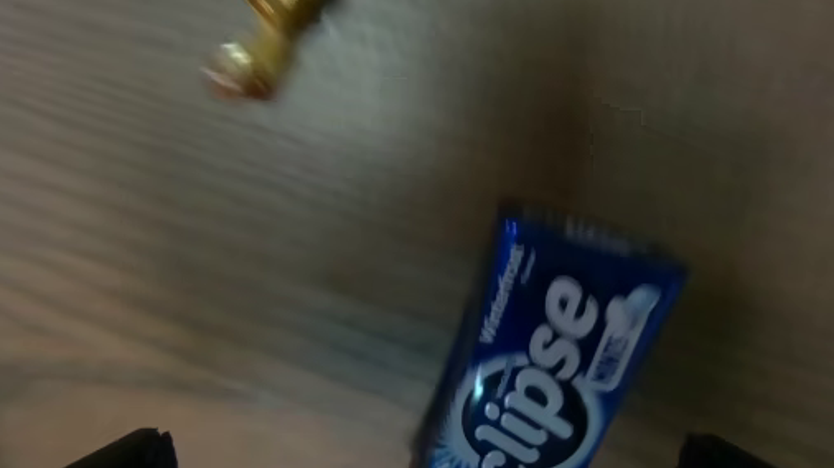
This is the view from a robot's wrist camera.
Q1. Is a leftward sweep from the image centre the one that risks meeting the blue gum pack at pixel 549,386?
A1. No.

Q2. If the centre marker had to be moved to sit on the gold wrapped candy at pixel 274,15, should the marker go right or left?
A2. Left.

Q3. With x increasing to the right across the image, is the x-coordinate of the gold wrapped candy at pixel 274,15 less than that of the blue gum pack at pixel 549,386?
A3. Yes.

